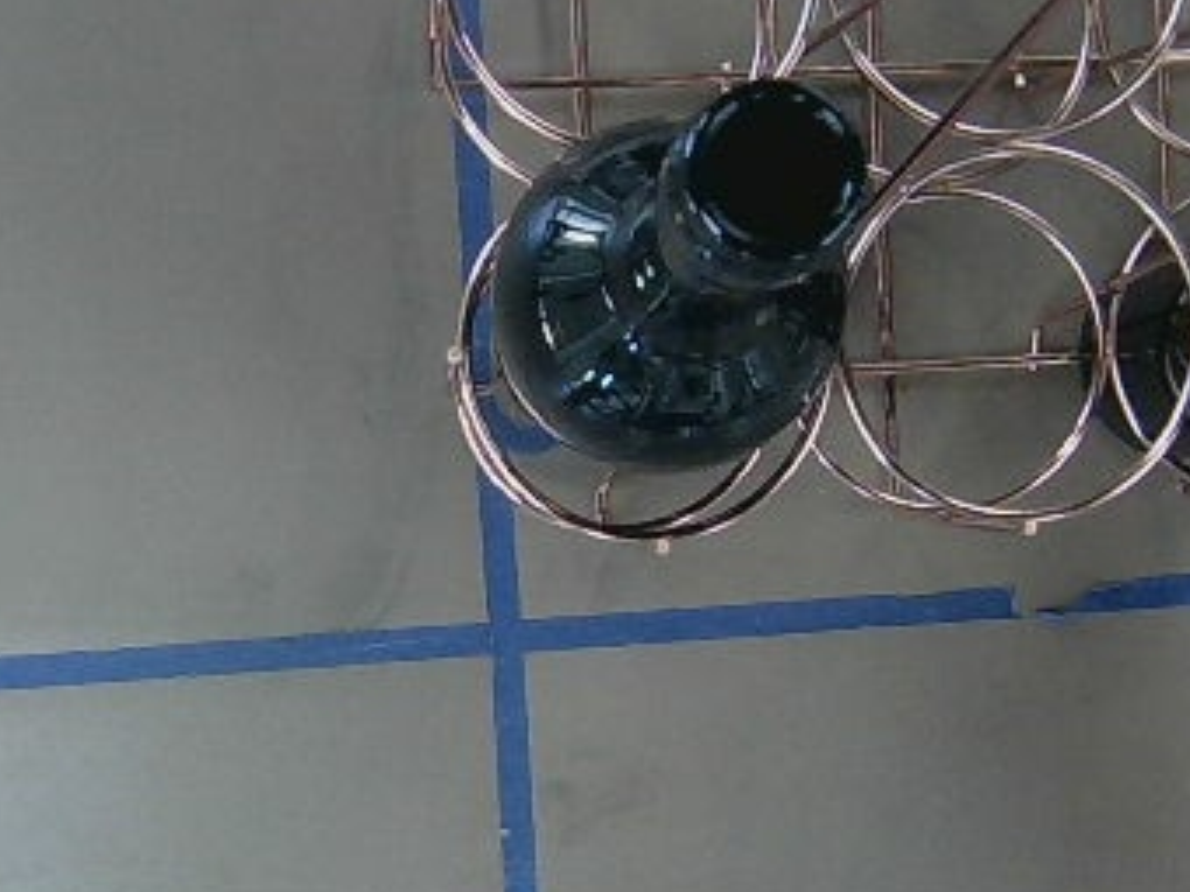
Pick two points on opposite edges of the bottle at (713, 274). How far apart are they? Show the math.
Real size ≈ 6.9 cm
Opposite edges: (504, 235), (842, 299)
Size in the image = √((842 − 504)² + (299 − 235)²) = 344 px
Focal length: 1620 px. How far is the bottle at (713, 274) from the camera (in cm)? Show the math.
Distance from the camera = focal length × real size / size in the image = 1620 × 6.9 / 344 = 32.5 cm
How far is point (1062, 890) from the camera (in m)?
0.490
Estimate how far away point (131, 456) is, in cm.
47.4
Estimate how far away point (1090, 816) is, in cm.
49.0
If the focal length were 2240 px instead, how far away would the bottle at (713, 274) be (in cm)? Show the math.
Distance from the camera = focal length × real size / size in the image = 2240 × 6.9 / 344 = 44.9 cm
